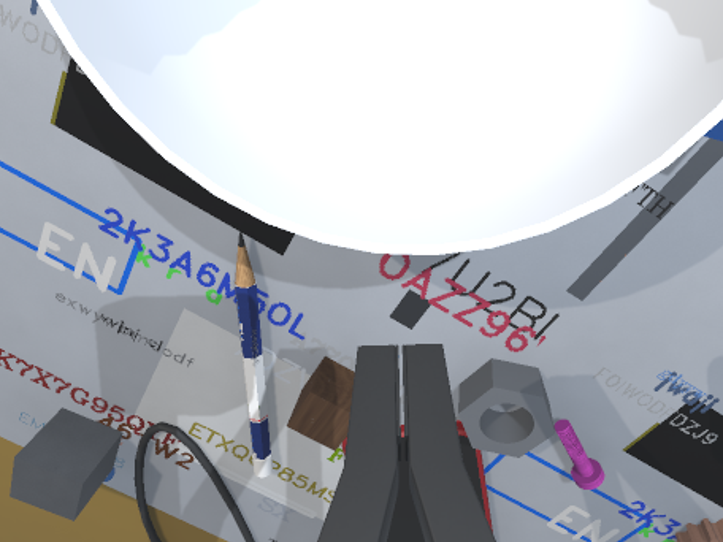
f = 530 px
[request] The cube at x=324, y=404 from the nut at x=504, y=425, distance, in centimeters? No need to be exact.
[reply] 9 cm
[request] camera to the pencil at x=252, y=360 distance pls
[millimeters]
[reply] 255 mm
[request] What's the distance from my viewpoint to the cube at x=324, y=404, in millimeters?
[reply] 238 mm
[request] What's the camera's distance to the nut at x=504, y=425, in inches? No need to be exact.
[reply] 10 in
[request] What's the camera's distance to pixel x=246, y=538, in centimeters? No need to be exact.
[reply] 33 cm
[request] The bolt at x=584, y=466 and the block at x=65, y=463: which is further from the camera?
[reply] The block
